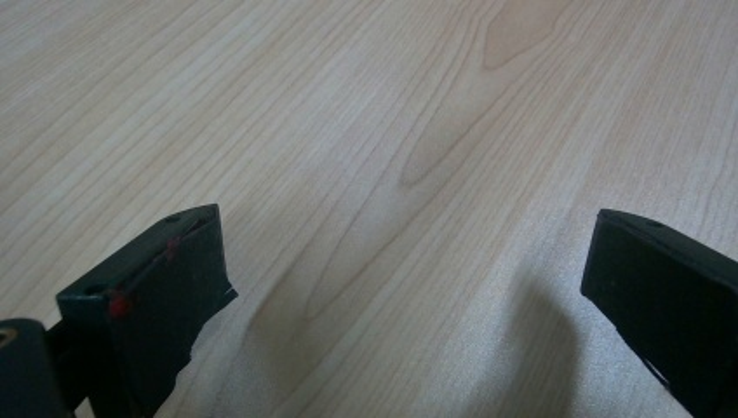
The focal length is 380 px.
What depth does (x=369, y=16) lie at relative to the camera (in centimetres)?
15.5

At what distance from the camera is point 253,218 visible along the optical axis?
0.384 ft

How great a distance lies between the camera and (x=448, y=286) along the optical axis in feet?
0.34

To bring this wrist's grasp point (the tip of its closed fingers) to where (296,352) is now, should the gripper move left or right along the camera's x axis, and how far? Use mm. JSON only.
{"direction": "left", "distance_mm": 29}

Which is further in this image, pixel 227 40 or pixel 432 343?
pixel 227 40

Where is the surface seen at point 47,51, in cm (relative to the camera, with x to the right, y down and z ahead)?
(-13.4, -6.6, 15.7)

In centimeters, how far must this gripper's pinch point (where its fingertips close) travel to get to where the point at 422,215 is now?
0.8

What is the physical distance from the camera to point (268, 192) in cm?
12.1

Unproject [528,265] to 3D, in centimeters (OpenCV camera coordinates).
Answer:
(4.5, 1.6, 10.6)

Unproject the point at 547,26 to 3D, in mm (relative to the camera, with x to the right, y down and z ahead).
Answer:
(71, -71, 147)

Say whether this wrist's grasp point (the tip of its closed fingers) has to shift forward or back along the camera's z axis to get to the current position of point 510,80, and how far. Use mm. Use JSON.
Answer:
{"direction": "forward", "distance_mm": 23}

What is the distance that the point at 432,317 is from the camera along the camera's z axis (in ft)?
0.33

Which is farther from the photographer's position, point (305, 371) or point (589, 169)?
point (589, 169)

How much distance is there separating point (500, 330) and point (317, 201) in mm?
64

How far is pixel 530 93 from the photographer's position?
0.13 m

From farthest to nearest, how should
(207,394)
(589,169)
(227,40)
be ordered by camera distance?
(227,40), (589,169), (207,394)

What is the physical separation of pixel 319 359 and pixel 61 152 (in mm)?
119

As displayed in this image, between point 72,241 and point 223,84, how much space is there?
73 millimetres

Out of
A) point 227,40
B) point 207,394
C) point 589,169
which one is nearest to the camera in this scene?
point 207,394

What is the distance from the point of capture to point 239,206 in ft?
0.39

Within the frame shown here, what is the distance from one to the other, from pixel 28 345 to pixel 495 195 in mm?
109

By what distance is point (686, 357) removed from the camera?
2.51 inches

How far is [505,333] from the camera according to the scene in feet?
0.32

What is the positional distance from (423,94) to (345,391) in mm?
99

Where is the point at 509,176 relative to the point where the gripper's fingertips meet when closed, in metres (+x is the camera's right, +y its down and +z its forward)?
(0.034, -0.017, 0.006)

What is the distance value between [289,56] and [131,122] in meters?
0.06

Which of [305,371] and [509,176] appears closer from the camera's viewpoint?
[305,371]
